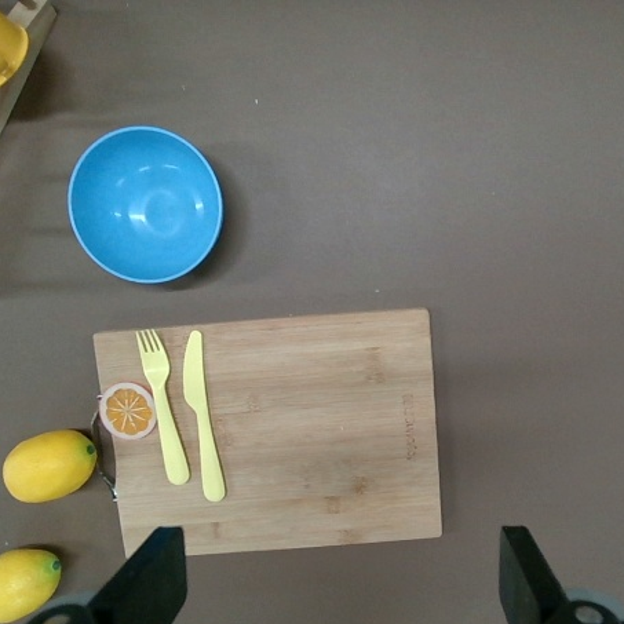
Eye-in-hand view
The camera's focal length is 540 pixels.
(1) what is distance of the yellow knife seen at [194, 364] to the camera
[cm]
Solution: Roughly 52.3 centimeters.
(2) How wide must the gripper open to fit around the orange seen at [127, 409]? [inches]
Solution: Roughly 2.2 inches.
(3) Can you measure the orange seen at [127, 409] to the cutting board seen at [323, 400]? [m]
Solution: Roughly 0.194 meters.
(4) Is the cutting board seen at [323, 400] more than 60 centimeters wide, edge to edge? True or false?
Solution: False.
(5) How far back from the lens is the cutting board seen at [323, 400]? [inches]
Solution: Roughly 20.8 inches.
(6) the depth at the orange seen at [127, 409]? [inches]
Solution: Roughly 20.7 inches.
